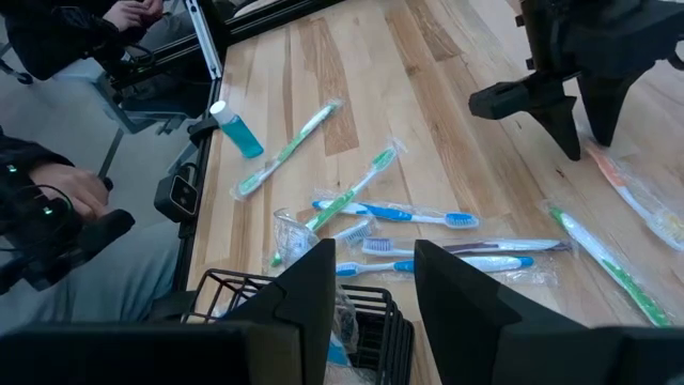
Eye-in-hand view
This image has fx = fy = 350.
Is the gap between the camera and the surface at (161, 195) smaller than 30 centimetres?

No

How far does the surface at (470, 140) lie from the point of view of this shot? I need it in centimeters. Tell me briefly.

Approximately 39.7 centimetres.

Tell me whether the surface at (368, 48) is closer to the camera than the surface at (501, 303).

No

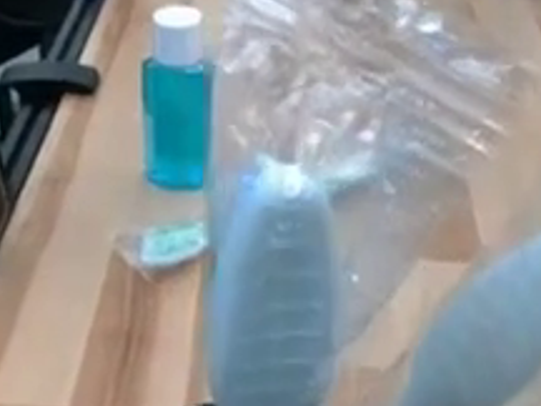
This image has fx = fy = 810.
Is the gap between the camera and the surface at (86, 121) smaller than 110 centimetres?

Yes

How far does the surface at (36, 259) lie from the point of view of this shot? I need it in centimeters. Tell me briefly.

Approximately 37.1 centimetres.

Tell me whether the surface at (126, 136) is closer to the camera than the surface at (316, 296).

No

